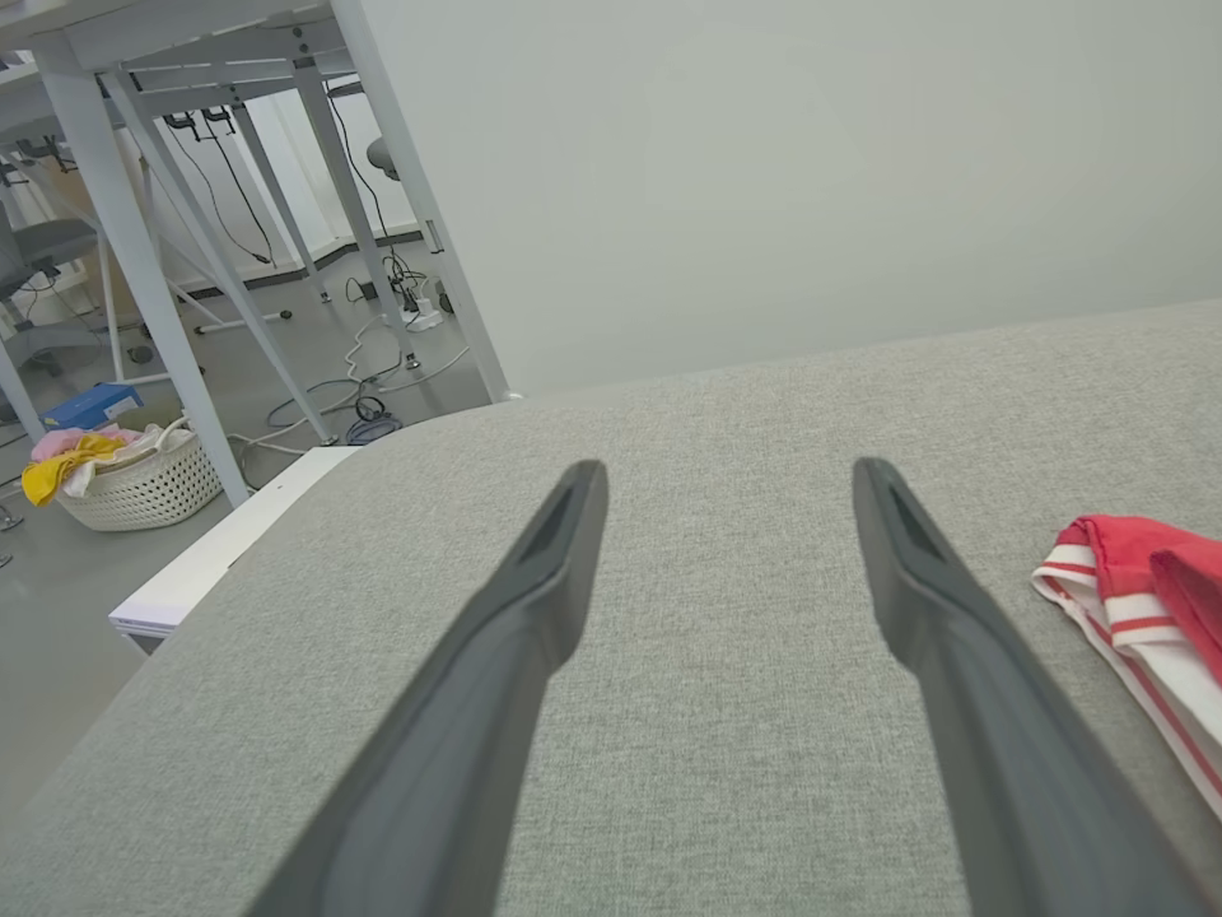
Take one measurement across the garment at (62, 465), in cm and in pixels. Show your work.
Actual span ≈ 16.2 cm
Endpoints: (25, 492), (104, 436)
Span in pixels = √((104 − 25)² + (492 − 436)²) = 97 px
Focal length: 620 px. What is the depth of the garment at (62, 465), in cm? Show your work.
Depth = focal length × actual span ÷ span in pixels = 620 × 16.2 ÷ 97 = 103.5 cm
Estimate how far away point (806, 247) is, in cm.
64.3
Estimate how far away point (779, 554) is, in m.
0.273
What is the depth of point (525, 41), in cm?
55.5
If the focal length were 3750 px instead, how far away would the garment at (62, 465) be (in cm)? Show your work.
Depth = focal length × actual span ÷ span in pixels = 3750 × 16.2 ÷ 97 = 626.3 cm
